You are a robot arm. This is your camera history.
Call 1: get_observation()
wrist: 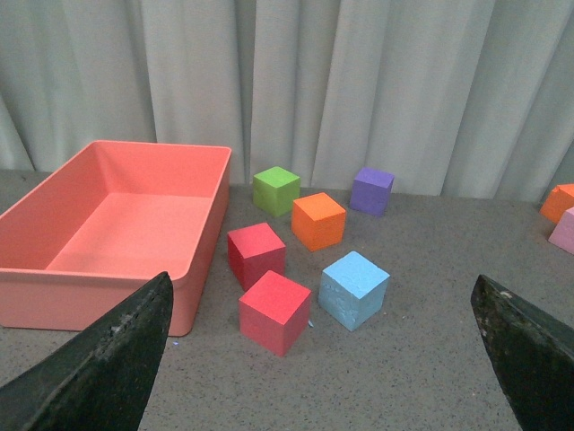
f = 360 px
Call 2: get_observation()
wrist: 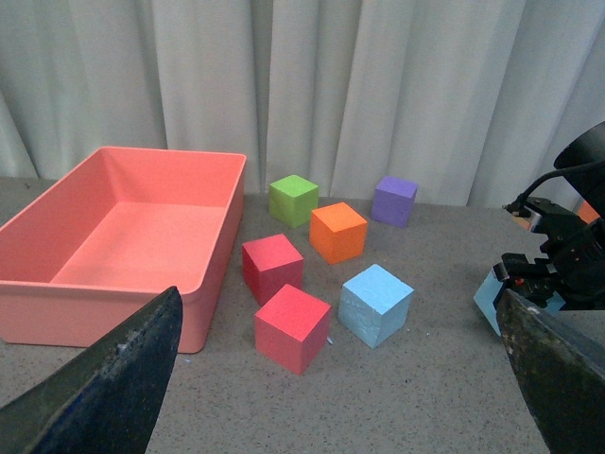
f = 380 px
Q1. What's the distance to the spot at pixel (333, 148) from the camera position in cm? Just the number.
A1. 68.7

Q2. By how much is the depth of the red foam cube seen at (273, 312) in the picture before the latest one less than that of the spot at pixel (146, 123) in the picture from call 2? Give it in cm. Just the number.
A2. 29.2

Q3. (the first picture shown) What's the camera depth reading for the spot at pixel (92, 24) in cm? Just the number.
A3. 56.8

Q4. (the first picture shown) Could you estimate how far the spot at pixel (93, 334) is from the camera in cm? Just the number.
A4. 7.2

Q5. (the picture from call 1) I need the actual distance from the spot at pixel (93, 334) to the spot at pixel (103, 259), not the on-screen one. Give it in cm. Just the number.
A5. 49.7

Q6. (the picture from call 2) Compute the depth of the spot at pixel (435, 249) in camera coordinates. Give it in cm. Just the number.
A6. 60.6

